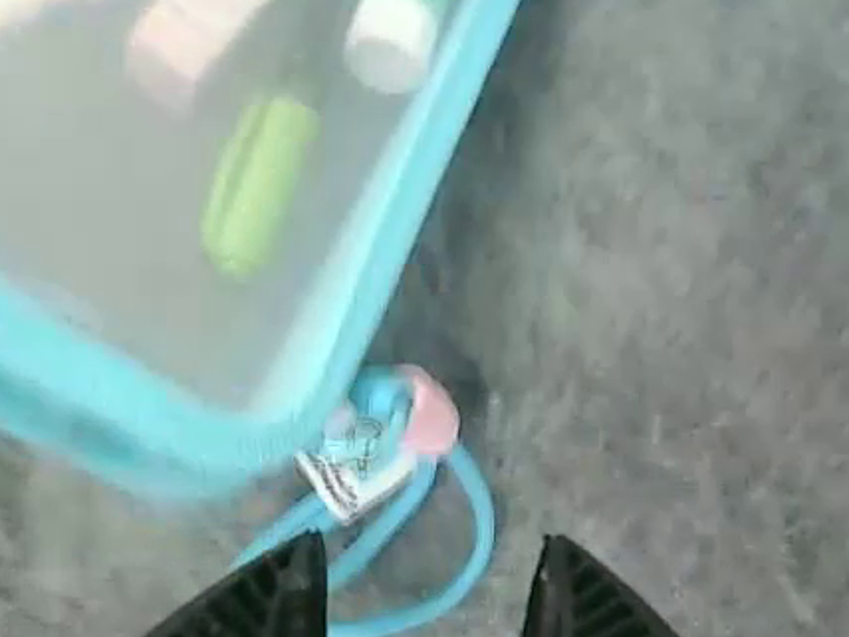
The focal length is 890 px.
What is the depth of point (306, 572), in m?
0.12
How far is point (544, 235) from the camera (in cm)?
25.2
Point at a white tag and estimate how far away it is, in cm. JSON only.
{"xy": [352, 483], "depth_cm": 24.2}
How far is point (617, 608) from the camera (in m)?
0.12
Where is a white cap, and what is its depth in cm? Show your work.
Position in the image: (391, 40)
Opposite edges: (349, 28), (432, 56)
Size in pixels = sqrt((432 - 349)^2 + (56 - 28)^2) = 88 px
True size ≈ 2.1 cm
Distance from the camera = focal length * true size / size in pixels = 890 * 2.1 / 88 = 21.2 cm
